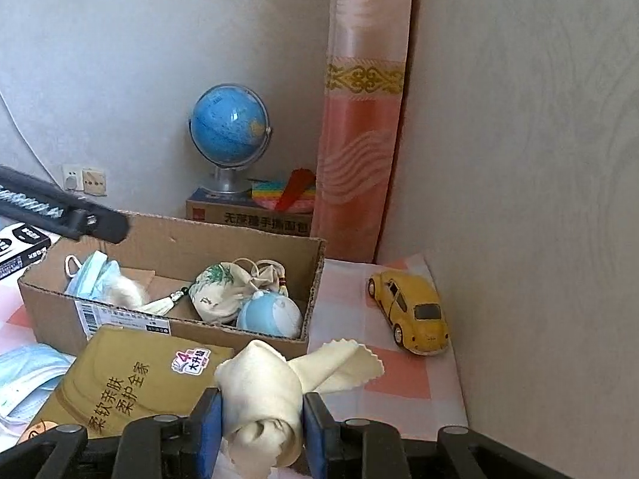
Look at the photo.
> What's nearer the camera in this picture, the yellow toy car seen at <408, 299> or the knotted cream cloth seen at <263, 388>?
the knotted cream cloth
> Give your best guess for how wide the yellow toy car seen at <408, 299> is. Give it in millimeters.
51 millimeters
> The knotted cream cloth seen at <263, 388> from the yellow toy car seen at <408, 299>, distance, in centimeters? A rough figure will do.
28 centimeters
